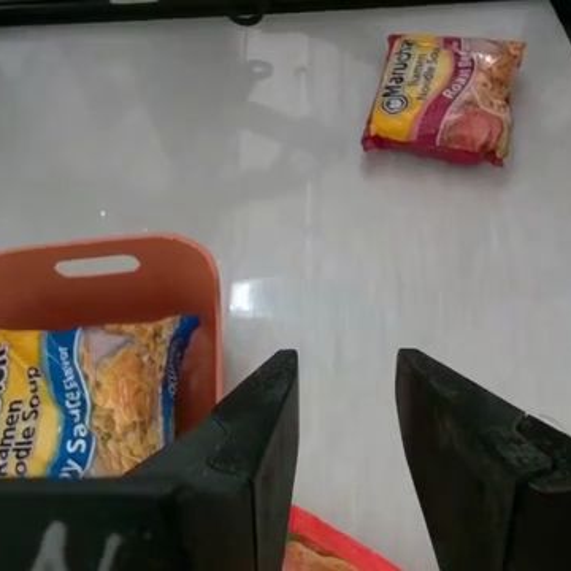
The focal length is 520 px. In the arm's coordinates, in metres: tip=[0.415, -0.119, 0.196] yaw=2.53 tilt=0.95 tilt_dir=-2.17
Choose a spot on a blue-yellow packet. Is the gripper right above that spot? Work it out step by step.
Blue-yellow packet: at (86, 414)
Where the gripper would land: (331, 528)
Gap right in the image ~ -0.114 m
Gap up in the image ~ 0.039 m
Image right, in the arm's axes = (cos(yaw), sin(yaw)) = (cos(2.53), sin(2.53)) = (-0.819, 0.574)
Image up, in the arm's axes = (-sin(yaw), cos(yaw)) = (-0.574, -0.819)
Move = gap right * image right + gap up * image up = -0.114 * (-0.819, 0.574) + 0.039 * (-0.574, -0.819) = (0.071, -0.097) m
Target = tip + move = (0.415, -0.119) + (0.071, -0.097) = (0.486, -0.216) m
Distance to move = sqrt(0.071**2 + (-0.097)**2) = 0.120 m
Lined up (within 0.02 m)? 0.120 >= 0.02, so no
